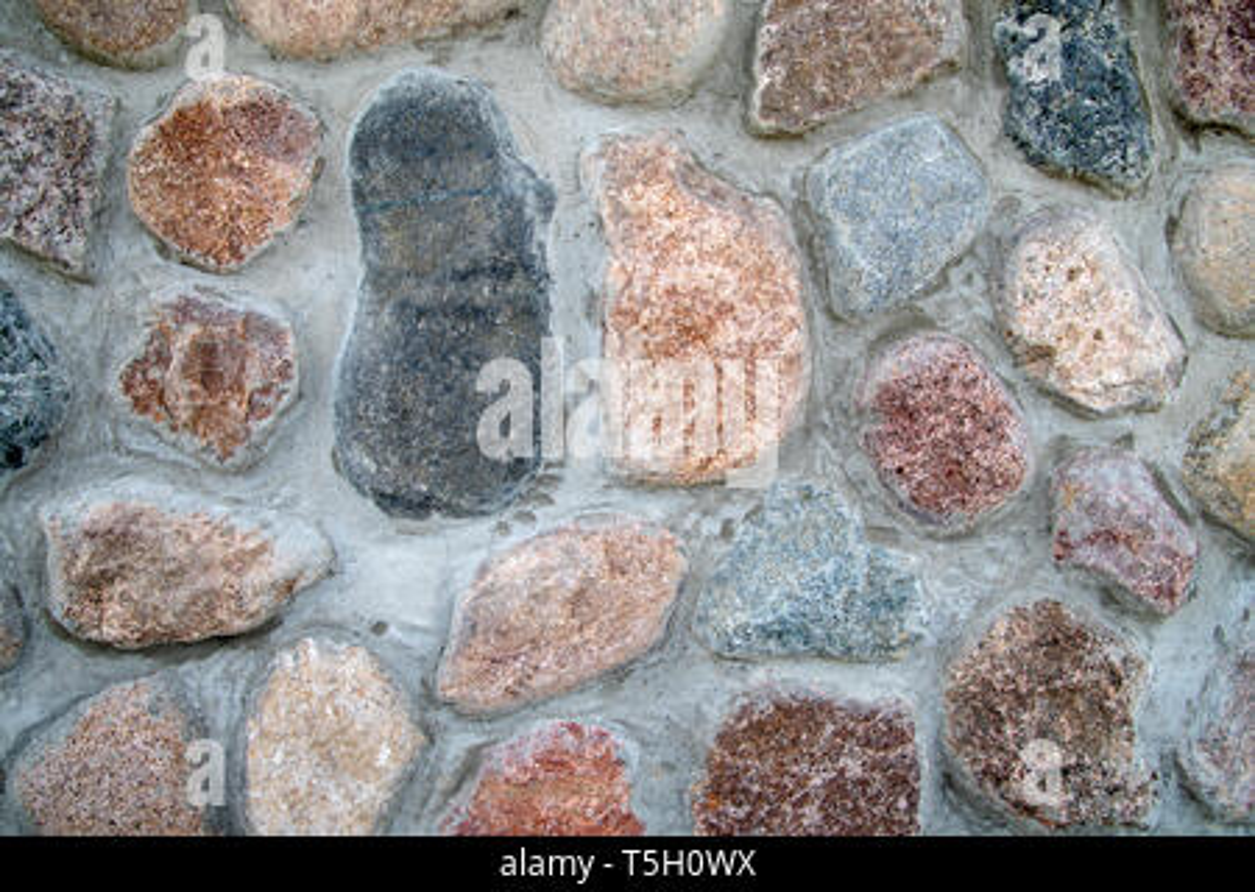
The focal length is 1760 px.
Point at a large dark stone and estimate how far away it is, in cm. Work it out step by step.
Pixel: (442, 299)
Edge pixels: (430, 511), (447, 76)
Apparent span = sqrt((447 - 430)^2 + (511 - 76)^2) = 435 px
Real span: about 31.5 cm
Depth = focal length * real span / apparent span = 1760 * 31.5 / 435 = 127.4 cm
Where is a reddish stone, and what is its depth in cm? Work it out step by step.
Pixel: (810, 770)
Edge pixels: (695, 787), (918, 762)
Apparent span = sqrt((918 - 695)^2 + (787 - 762)^2) = 224 px
Real span: about 16.8 cm
Depth = focal length * real span / apparent span = 1760 * 16.8 / 224 = 132.0 cm
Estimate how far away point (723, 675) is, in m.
1.330
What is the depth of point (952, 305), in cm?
133.5
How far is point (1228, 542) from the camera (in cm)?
138.8
